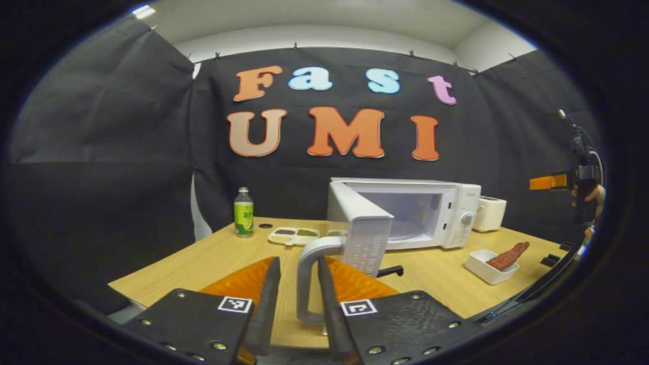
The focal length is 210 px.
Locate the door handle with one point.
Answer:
(308, 276)

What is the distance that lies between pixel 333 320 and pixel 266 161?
945 mm

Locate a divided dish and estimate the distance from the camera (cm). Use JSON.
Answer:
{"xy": [293, 235], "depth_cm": 65.0}

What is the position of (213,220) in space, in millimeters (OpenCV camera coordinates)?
(-631, 252, 1008)

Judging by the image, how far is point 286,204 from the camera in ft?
3.202

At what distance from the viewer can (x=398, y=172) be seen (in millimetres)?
961

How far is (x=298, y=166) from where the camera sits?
957 millimetres

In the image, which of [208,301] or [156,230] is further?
[156,230]

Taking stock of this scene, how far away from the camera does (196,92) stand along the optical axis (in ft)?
3.076

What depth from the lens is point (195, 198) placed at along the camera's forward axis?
0.982 metres

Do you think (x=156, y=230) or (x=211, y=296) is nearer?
(x=211, y=296)

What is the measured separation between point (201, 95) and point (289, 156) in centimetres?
73.1

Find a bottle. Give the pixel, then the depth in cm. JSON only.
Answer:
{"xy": [243, 212], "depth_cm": 57.1}

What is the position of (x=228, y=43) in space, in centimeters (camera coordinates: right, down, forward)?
(-65.4, -116.4, 100.0)

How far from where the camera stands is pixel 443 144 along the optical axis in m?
0.961

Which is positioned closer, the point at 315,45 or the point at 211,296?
the point at 211,296

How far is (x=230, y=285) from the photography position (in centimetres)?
9.0

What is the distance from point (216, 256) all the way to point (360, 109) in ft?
3.068

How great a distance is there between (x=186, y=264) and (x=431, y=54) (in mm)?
1691

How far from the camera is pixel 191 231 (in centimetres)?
95.7
